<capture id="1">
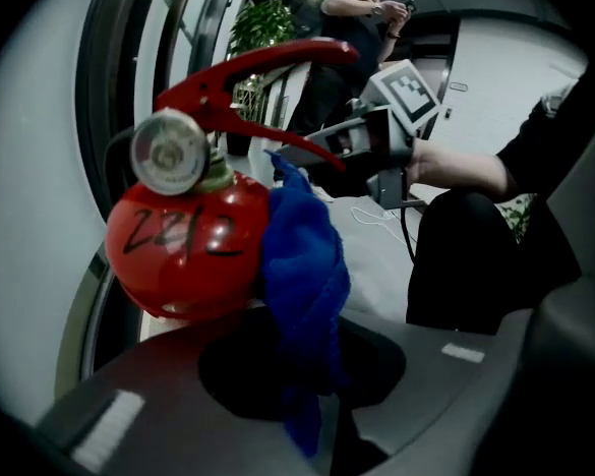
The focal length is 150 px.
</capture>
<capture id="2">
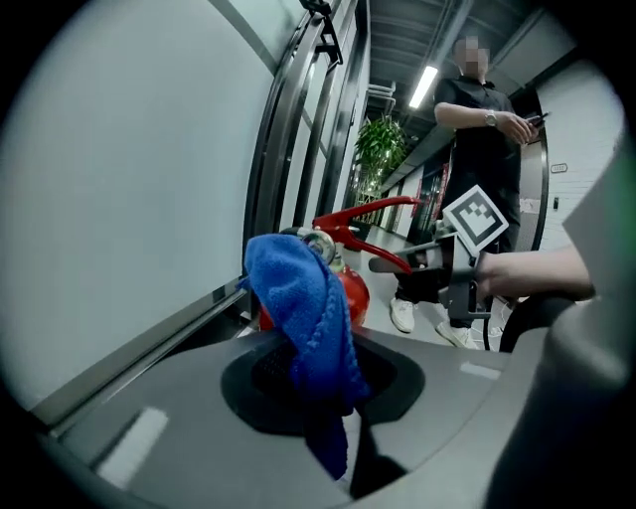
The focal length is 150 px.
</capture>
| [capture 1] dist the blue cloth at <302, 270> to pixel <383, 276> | 0.708 m. |
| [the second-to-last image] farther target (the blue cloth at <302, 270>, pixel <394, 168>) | Pixel <394, 168>. |
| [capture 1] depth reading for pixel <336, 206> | 1.014 m. |
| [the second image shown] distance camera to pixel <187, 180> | 0.199 m. |
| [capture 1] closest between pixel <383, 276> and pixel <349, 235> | Pixel <383, 276>. |
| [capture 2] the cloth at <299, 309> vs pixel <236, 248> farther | Pixel <236, 248>. |
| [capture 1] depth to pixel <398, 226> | 1.061 m. |
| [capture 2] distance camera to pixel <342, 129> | 1.012 m. |
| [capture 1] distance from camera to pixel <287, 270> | 0.083 m. |
